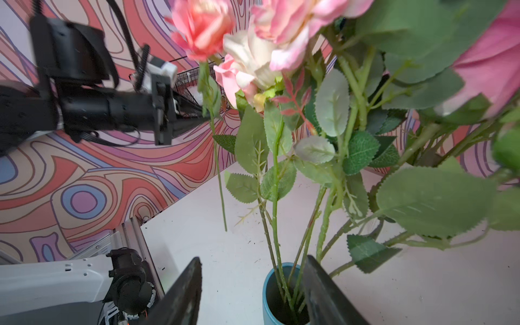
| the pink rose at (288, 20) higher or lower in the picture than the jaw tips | Higher. |
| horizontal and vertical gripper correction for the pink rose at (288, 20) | Right 1.5 centimetres, up 10.4 centimetres. |
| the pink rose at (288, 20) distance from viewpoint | 7.9 centimetres. |
